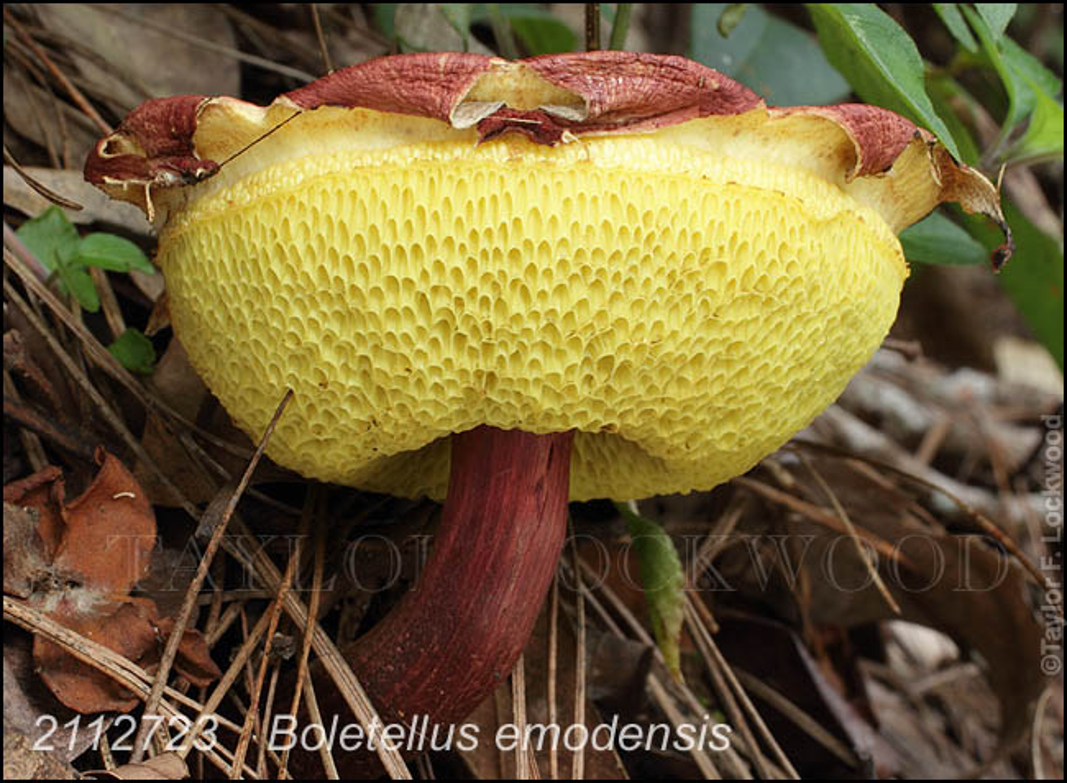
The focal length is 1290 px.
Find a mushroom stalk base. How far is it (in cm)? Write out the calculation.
Position in the image: (471, 585)
Edges: (363, 762), (554, 434)
Apparent size = √((554 - 363)² + (762 - 434)²) = 380 px
Real size ≈ 3.7 cm
Depth = focal length × real size / apparent size = 1290 × 3.7 / 380 = 12.6 cm
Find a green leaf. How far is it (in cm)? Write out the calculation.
Position in the image: (659, 583)
Edges: (624, 504), (680, 678)
Apparent size = √((680 - 624)² + (678 - 504)²) = 183 px
Real size ≈ 2.0 cm
Depth = focal length × real size / apparent size = 1290 × 2.0 / 183 = 14.1 cm
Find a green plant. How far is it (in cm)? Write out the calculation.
Position in the image: (79, 279)
Edges: (41, 212), (155, 361)
Apparent size = √((155 - 41)² + (361 - 212)²) = 188 px
Real size ≈ 2.0 cm
Depth = focal length × real size / apparent size = 1290 × 2.0 / 188 = 13.7 cm
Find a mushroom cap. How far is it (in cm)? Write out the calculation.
Position in the image: (532, 263)
Edges: (158, 256), (998, 217)
Apparent size = √((998 - 158)² + (256 - 217)²) = 841 px
Real size ≈ 6.9 cm
Depth = focal length × real size / apparent size = 1290 × 6.9 / 841 = 10.6 cm
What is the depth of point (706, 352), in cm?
11.1
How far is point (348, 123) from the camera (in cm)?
10.2
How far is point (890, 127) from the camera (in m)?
0.106
